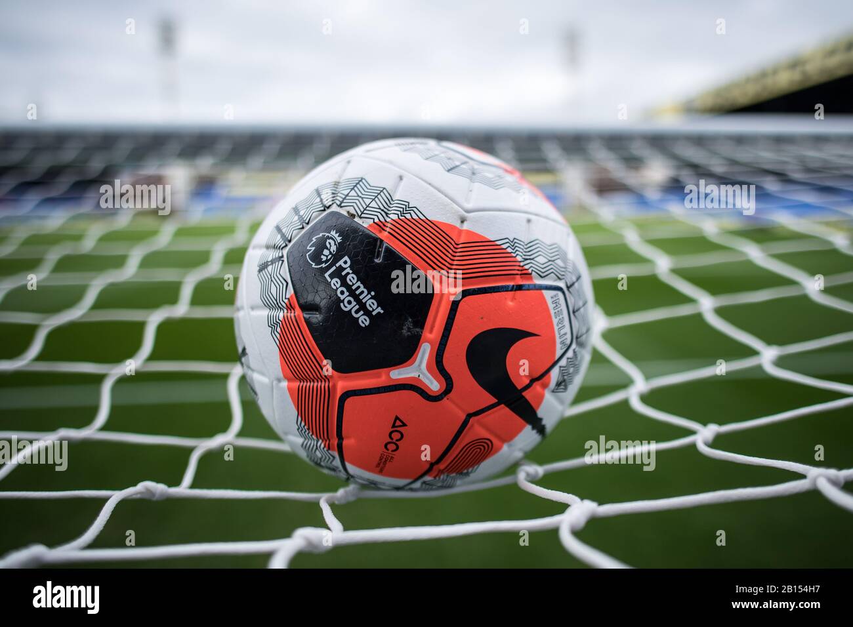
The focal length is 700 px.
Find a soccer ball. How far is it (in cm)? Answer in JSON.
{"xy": [414, 315], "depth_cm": 40.2}
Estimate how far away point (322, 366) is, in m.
0.415
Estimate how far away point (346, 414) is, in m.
0.421
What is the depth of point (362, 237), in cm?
41.0
